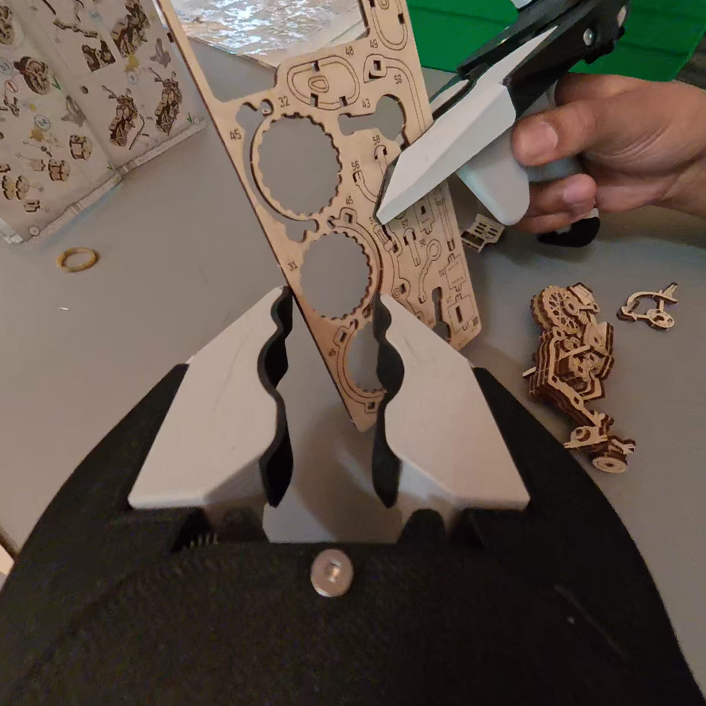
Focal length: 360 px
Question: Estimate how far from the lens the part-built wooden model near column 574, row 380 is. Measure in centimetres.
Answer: 18.6 centimetres

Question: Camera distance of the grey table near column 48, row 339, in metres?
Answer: 0.192 metres

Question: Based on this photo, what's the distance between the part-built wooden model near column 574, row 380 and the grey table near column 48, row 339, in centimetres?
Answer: 27.9 centimetres

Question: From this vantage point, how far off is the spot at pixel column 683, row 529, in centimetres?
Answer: 18.9 centimetres

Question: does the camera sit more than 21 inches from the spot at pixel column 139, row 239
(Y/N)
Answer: N

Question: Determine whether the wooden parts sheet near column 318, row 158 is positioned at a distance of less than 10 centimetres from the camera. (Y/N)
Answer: N

